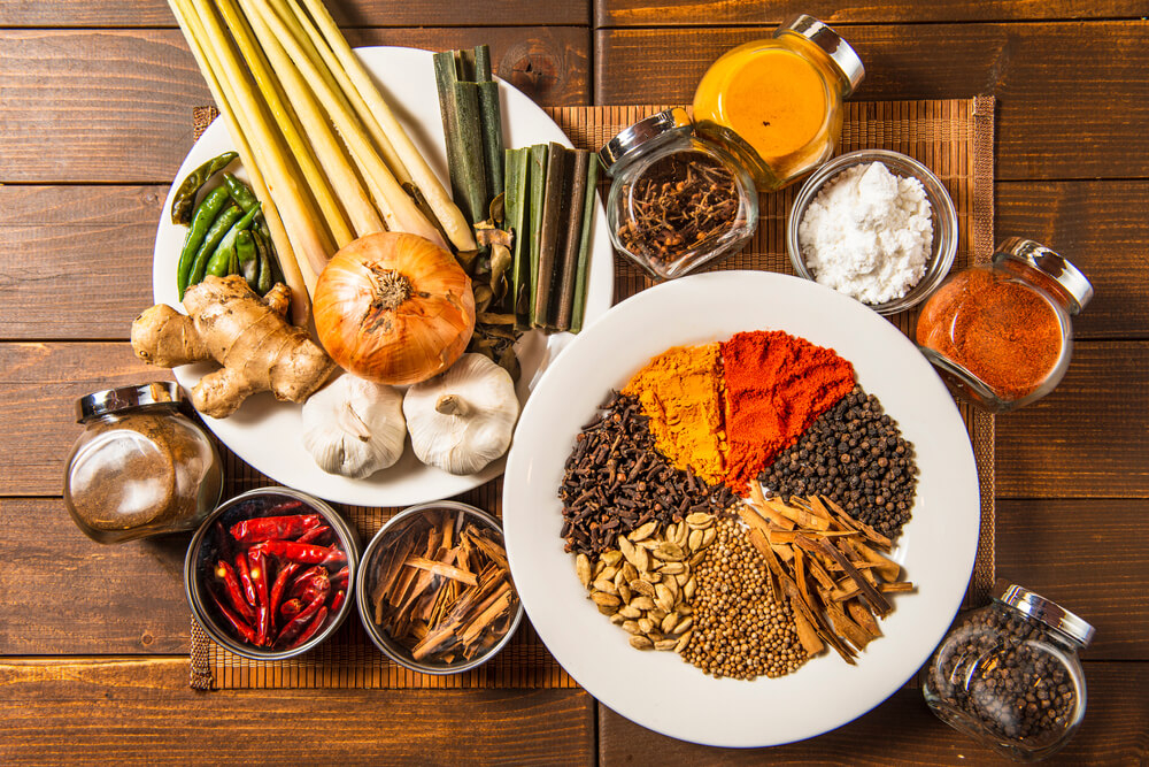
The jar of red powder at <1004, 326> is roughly 7.7cm across.
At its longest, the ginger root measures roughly 10.6cm.
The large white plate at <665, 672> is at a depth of 41.6cm.
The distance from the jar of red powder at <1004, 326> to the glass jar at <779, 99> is 16.6cm.
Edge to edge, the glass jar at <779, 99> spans 7.4cm.
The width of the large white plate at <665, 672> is 24.7cm.
